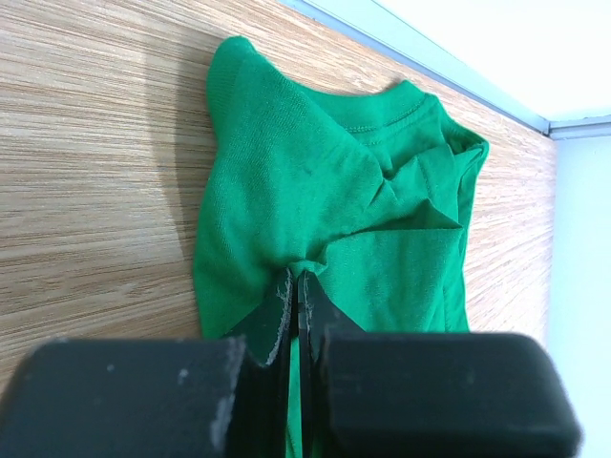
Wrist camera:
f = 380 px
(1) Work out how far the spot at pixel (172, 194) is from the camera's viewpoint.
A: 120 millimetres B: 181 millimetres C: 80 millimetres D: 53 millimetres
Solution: A
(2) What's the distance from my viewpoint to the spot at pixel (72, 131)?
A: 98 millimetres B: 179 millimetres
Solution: A
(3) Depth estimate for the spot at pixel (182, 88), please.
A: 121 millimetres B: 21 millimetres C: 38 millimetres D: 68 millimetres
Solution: A
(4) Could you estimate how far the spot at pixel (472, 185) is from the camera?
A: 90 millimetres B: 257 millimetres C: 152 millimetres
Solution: B
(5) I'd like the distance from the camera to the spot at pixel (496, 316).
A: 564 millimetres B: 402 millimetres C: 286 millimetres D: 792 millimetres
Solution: B
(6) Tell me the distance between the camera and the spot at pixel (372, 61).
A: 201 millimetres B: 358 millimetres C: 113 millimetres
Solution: A
